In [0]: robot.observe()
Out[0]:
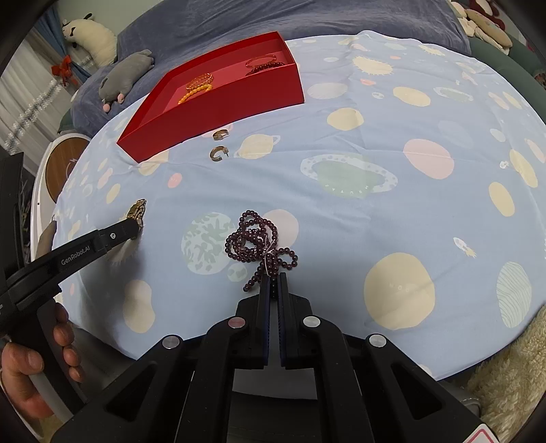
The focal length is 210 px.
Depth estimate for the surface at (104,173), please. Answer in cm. 29.0 cm
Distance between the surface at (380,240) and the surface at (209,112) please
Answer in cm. 20.7 cm
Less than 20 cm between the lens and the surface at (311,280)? yep
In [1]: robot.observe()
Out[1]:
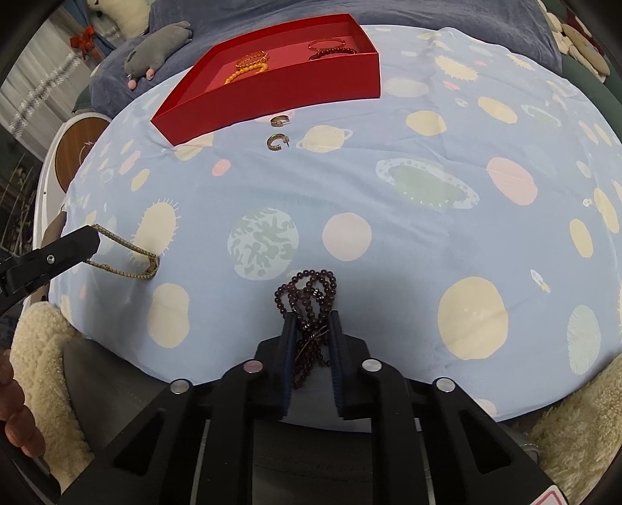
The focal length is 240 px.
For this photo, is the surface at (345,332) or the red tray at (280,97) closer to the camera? the surface at (345,332)
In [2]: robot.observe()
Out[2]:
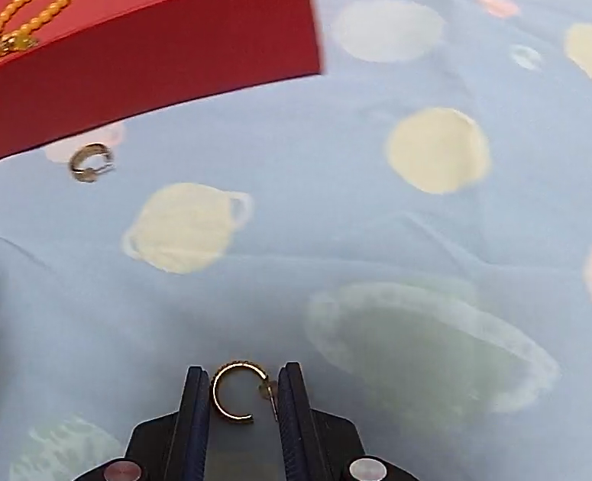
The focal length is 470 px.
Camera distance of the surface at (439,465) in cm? 11.1 cm
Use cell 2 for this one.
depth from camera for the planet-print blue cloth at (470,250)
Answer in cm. 13.6 cm
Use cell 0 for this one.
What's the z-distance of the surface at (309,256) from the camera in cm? 13.0 cm
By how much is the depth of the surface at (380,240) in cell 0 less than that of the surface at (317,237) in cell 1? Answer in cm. 2.6 cm
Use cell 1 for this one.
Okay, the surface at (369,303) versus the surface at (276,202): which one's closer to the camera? the surface at (369,303)
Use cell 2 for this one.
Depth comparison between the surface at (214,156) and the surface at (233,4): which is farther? the surface at (214,156)
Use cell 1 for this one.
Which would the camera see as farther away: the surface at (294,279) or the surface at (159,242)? the surface at (159,242)
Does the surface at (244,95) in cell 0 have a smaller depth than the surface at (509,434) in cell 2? nope
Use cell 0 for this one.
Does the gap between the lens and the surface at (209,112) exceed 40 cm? nope
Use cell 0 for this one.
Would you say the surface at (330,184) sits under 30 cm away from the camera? yep
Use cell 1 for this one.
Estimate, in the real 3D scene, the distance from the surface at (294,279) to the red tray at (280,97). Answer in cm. 17.2 cm
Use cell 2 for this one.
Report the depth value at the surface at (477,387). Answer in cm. 11.9 cm
